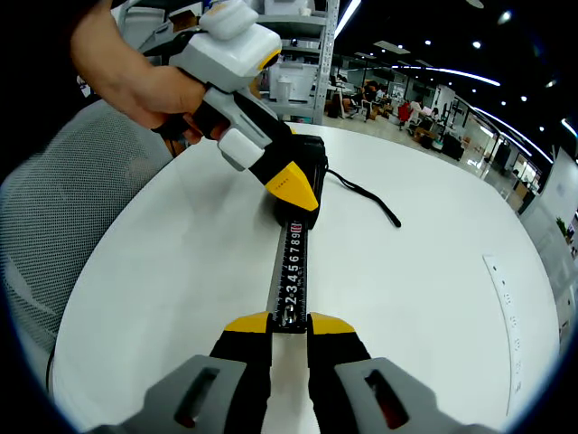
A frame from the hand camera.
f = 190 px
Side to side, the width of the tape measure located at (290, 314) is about 22 mm.
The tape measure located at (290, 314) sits 119 mm from the camera.
